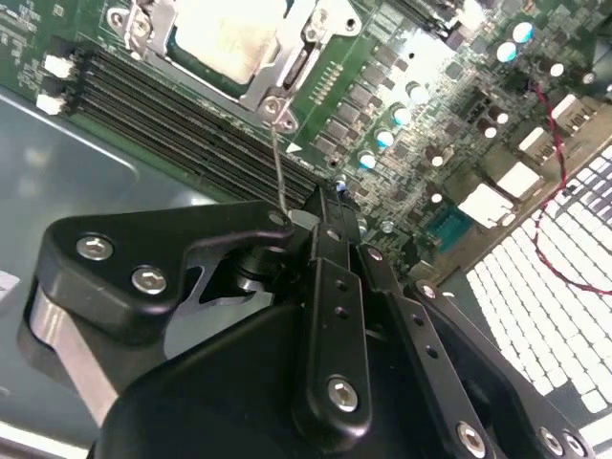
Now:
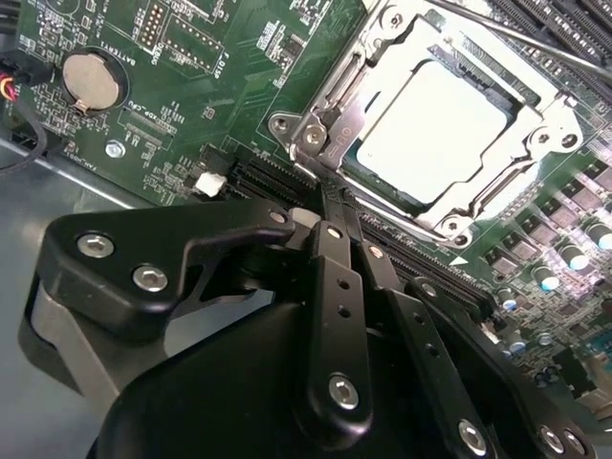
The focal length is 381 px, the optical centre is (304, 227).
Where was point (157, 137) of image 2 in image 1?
[21, 34]
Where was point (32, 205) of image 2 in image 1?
out of view
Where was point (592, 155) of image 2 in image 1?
[374, 38]
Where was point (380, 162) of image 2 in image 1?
[195, 46]
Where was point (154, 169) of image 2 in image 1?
[24, 66]
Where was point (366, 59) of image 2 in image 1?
out of view
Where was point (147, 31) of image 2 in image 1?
out of view
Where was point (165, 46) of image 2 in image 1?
out of view
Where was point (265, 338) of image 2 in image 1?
on the gripper
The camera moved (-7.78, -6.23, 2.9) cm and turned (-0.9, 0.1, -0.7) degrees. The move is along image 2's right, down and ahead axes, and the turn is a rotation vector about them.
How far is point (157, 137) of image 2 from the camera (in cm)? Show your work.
In image 1: (21, 34)
Lens distortion: small
Corrected for the turn = (21, 34) rotated by (0.9, -0.1, 0.7) degrees = (20, 23)
Disparity in x = 20 - 157 = -137 px
Pixels from centre = 20 - 304 = -284 px
Depth = (focal length * move right - pixels from centre * move ahead) / disparity = (381 * (-7.78) - (-284) * 2.9) / (-137) = (-2964.18 - (-823.6)) / (-137) = -2140.58 / (-137) = 15.6 cm
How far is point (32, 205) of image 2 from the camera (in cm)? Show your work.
In image 1: out of view, so can't triangulate
Depth: about 14.1 cm
